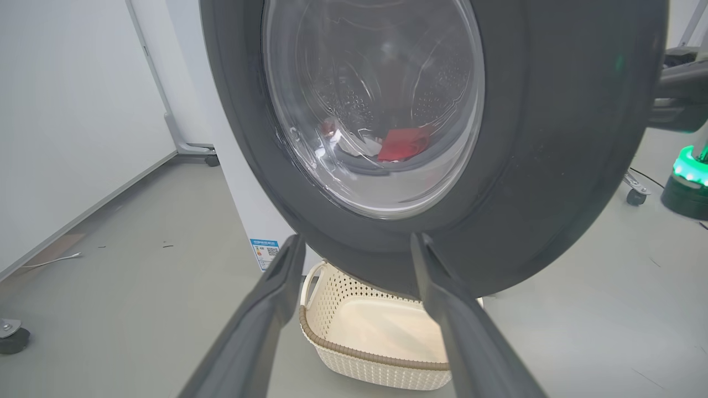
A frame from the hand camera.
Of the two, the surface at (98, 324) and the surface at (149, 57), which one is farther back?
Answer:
The surface at (149, 57)
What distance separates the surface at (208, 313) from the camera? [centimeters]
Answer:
53.2 centimetres
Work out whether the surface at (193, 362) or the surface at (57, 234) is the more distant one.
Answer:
The surface at (57, 234)
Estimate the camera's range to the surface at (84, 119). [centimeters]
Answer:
71.2 centimetres
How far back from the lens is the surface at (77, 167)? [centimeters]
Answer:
71.6 centimetres
